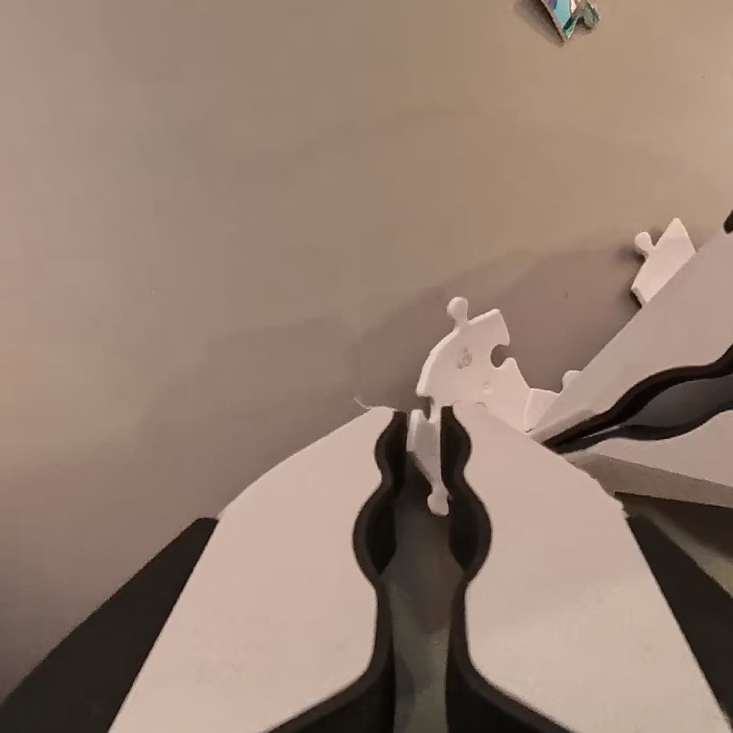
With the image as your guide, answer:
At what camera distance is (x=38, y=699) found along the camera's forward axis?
0.220 feet

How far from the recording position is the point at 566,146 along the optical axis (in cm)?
19.1

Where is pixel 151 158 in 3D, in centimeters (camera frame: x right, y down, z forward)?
(-4.8, -4.6, 16.1)

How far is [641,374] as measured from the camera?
0.425 ft

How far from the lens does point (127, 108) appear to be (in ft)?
0.534

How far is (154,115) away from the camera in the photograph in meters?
0.164

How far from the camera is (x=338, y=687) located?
6.5 centimetres

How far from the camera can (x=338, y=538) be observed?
0.088 m

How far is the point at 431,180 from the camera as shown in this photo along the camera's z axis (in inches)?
6.96

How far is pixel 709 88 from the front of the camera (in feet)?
0.690
